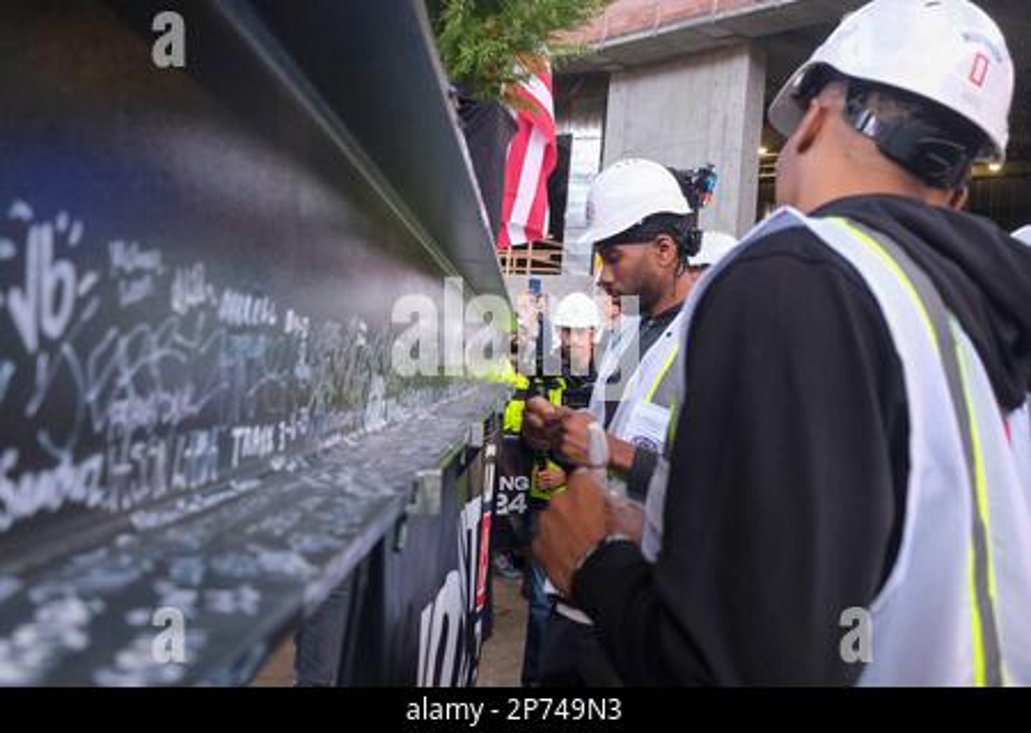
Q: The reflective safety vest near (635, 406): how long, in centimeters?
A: 74.3 cm
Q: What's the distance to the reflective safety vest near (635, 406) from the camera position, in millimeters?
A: 2738 mm
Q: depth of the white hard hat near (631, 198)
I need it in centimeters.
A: 304.5 cm
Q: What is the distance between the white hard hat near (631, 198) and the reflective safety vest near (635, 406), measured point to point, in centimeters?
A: 60.9 cm
